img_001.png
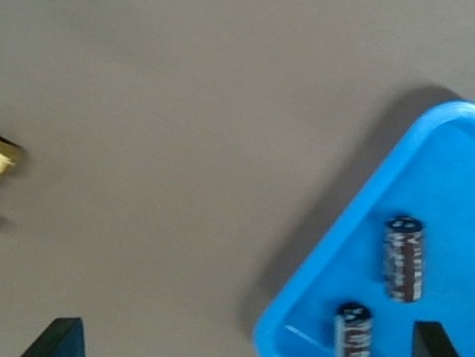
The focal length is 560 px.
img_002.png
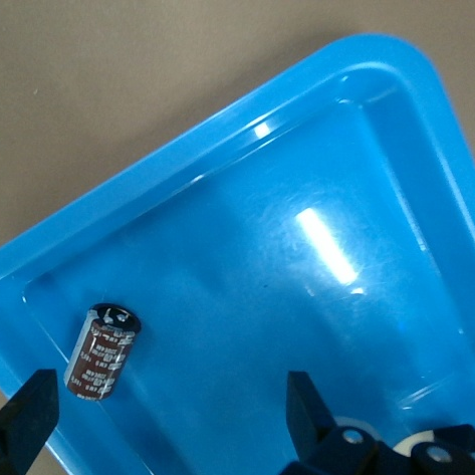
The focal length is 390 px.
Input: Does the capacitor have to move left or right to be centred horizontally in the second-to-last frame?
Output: left
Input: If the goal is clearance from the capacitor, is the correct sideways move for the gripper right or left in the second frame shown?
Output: right
